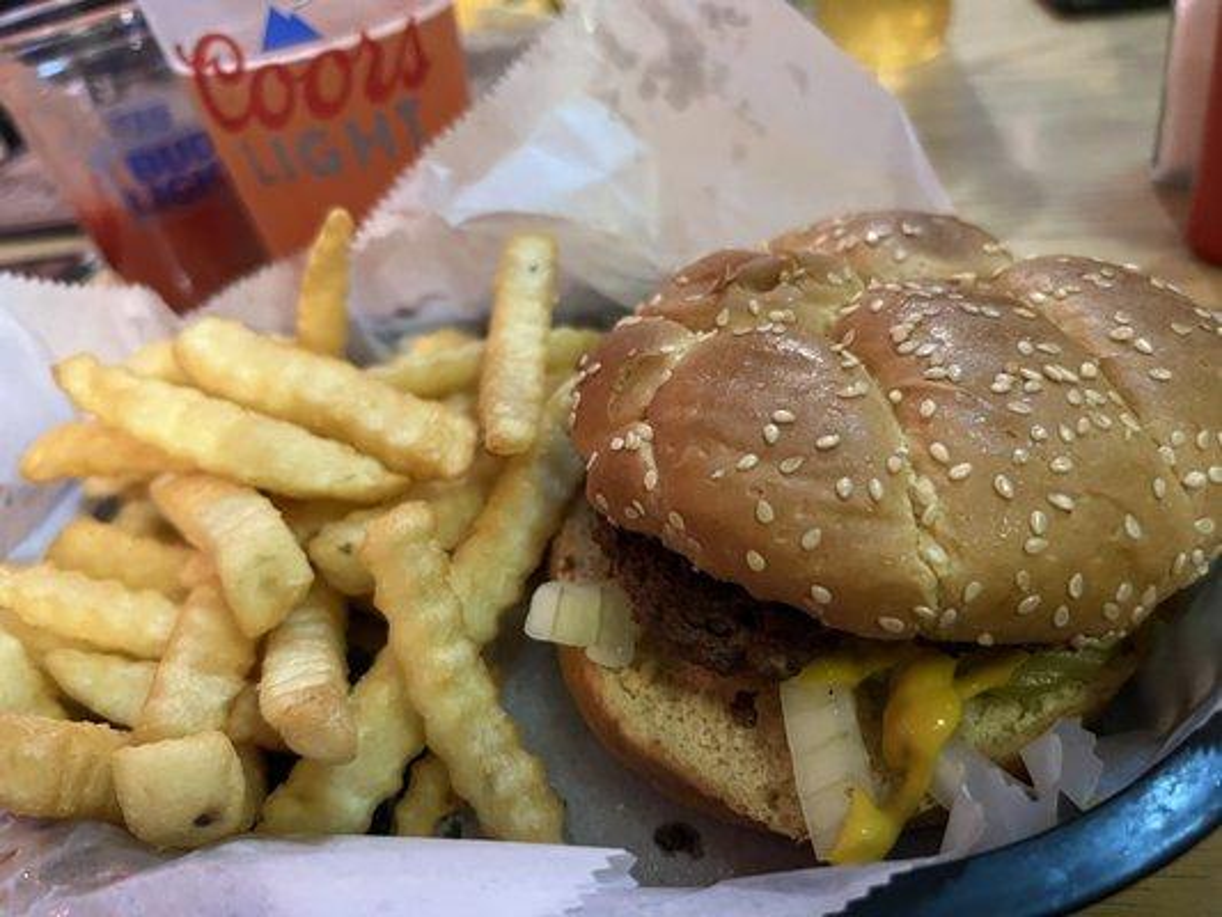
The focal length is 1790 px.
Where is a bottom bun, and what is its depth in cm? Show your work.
Position in the image: (748, 723)
Edge pixels: (569, 691), (1092, 714)
Span in pixels = sqrt((1092 - 569)^2 + (714 - 691)^2) = 524 px
True span: about 10.6 cm
Distance = focal length * true span / span in pixels = 1790 * 10.6 / 524 = 36.2 cm
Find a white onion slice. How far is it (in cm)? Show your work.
Position in the image: (824, 755)
Edge pixels: (817, 686), (826, 858)
Span in pixels = sqrt((826 - 817)^2 + (858 - 686)^2) = 172 px
True span: about 3.3 cm
Distance = focal length * true span / span in pixels = 1790 * 3.3 / 172 = 34.3 cm
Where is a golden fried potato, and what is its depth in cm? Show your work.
Position in the image: (225, 434)
Edge pixels: (56, 379), (400, 489)
Span in pixels = sqrt((400 - 56)^2 + (489 - 379)^2) = 361 px
True span: about 7.8 cm
Distance = focal length * true span / span in pixels = 1790 * 7.8 / 361 = 38.7 cm
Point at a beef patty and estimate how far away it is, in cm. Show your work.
Position in the image: (709, 613)
Edge pixels: (594, 539), (805, 663)
Span in pixels = sqrt((805 - 594)^2 + (663 - 539)^2) = 245 px
True span: about 4.8 cm
Distance = focal length * true span / span in pixels = 1790 * 4.8 / 245 = 35.1 cm
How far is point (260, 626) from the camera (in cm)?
36.0
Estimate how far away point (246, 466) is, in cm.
38.1
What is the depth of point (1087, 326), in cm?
35.8
